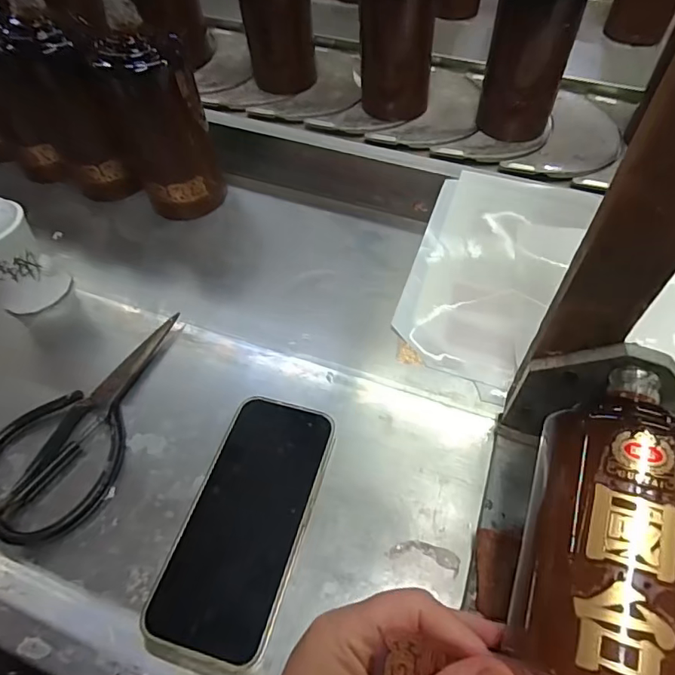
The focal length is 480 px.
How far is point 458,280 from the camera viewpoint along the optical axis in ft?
1.449

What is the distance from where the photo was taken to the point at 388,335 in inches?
16.64

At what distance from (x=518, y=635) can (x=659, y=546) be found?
7.5cm

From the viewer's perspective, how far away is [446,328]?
16.50 inches

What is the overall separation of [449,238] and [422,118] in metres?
0.190

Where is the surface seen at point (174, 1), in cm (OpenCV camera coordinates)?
(-19.7, -40.7, 57.1)

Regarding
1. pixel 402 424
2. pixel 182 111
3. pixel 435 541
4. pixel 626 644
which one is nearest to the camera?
pixel 626 644

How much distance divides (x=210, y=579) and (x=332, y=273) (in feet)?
0.903

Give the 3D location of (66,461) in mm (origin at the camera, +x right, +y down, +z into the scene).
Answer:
(-197, 89, 377)

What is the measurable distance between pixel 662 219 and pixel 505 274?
25.7 cm

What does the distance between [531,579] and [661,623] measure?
5.5 centimetres

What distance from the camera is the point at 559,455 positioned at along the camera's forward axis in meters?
0.246

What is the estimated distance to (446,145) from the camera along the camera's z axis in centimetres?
51.5

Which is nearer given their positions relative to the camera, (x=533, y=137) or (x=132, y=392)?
(x=132, y=392)

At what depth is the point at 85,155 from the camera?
50.7 centimetres

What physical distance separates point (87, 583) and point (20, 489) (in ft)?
0.278

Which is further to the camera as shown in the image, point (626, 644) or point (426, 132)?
point (426, 132)

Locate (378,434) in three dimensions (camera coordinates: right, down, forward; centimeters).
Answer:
(3.2, 7.2, 37.2)

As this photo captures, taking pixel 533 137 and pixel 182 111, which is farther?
pixel 533 137

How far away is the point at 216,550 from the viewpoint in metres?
0.322

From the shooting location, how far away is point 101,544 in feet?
1.122

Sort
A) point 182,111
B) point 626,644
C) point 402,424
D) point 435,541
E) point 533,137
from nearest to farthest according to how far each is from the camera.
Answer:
point 626,644 < point 435,541 < point 402,424 < point 182,111 < point 533,137

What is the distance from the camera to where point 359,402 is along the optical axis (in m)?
0.382
